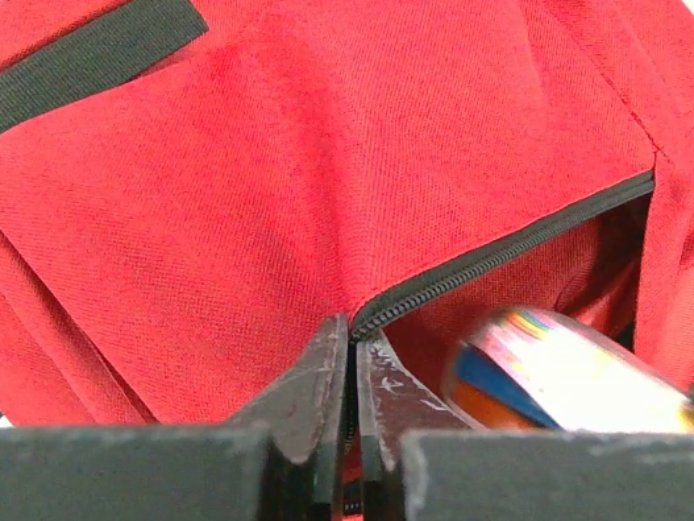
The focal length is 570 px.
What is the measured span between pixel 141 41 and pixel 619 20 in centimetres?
19.7

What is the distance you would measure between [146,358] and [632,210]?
19.3 centimetres

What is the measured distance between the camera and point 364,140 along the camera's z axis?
0.197m

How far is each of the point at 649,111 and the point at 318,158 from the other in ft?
0.438

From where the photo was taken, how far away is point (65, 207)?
19.9cm

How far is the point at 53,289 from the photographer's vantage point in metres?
0.199

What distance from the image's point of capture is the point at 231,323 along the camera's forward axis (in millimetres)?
205

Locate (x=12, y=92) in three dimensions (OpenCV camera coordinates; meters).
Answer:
(-0.127, -0.063, 0.216)

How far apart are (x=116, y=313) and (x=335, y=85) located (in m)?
0.112

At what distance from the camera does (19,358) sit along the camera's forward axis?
0.788 ft

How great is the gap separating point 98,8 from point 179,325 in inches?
5.28

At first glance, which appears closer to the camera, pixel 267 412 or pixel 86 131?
pixel 267 412

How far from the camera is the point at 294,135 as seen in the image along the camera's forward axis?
0.212m

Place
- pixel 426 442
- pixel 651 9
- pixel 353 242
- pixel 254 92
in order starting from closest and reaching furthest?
pixel 426 442 → pixel 353 242 → pixel 254 92 → pixel 651 9

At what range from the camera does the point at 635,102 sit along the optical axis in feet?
0.720

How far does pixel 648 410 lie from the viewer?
12.9 centimetres

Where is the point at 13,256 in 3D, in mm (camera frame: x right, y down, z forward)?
(-119, -1, 205)

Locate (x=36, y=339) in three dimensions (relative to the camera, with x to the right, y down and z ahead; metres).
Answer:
(-0.116, 0.029, 0.213)

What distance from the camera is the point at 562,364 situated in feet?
0.488

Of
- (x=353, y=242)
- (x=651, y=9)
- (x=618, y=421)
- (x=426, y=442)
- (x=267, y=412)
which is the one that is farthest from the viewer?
(x=651, y=9)

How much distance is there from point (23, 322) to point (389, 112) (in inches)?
6.11

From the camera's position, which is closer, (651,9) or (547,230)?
(547,230)
